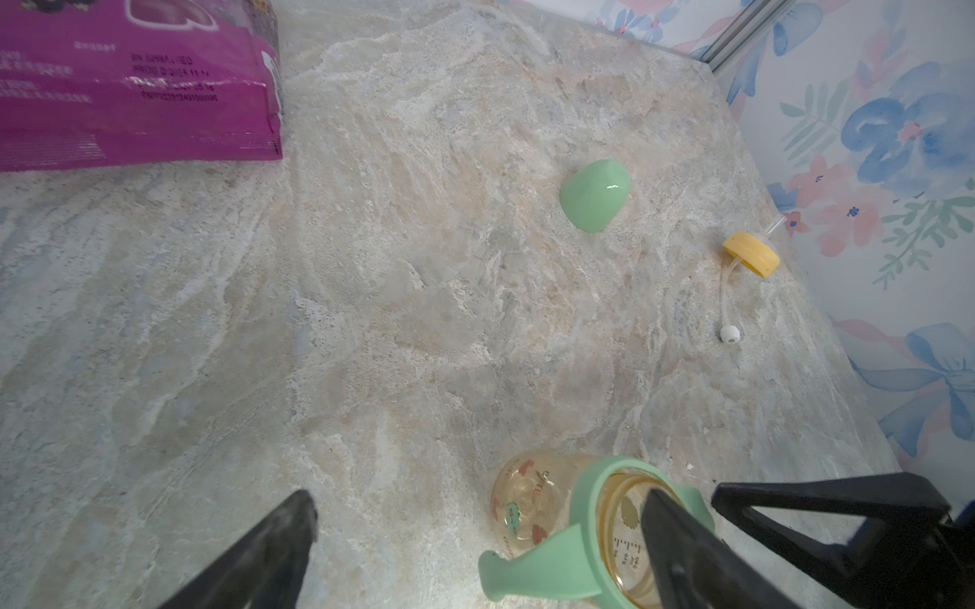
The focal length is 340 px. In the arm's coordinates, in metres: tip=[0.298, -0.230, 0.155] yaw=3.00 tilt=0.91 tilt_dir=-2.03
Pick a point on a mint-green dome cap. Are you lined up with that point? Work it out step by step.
Mint-green dome cap: pixel (595, 195)
Where the gripper would land, going straight down: (396, 476)
Gap right in the image ≈ 0.161 m
Gap up in the image ≈ 0.227 m
Image right, in the arm's axes = (cos(yaw), sin(yaw)) = (cos(3.00), sin(3.00)) = (-0.990, 0.141)
Image up, in the arm's axes = (-sin(yaw), cos(yaw)) = (-0.141, -0.990)
Move = gap right × image right + gap up × image up = 0.161 × (-0.990, 0.141) + 0.227 × (-0.141, -0.990) = (-0.191, -0.202) m
New position = tip + move = (0.298, -0.230) + (-0.191, -0.202) = (0.107, -0.432) m
Distance to move = √((-0.191)² + (-0.202)²) = 0.278 m
Lined up (within 0.02 m)? 0.278 ≥ 0.02, so no
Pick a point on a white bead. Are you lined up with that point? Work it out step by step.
White bead: pixel (729, 333)
Where the gripper would land, going straight down: (396, 476)
Gap right in the image ≈ 0.345 m
Gap up in the image ≈ 0.126 m
Image right, in the arm's axes = (cos(yaw), sin(yaw)) = (cos(3.00), sin(3.00)) = (-0.990, 0.141)
Image up, in the arm's axes = (-sin(yaw), cos(yaw)) = (-0.141, -0.990)
Move = gap right × image right + gap up × image up = 0.345 × (-0.990, 0.141) + 0.126 × (-0.141, -0.990) = (-0.359, -0.076) m
New position = tip + move = (0.298, -0.230) + (-0.359, -0.076) = (-0.061, -0.306) m
Distance to move = √((-0.359)² + (-0.076)²) = 0.367 m
Lined up (within 0.02 m)? 0.367 ≥ 0.02, so no
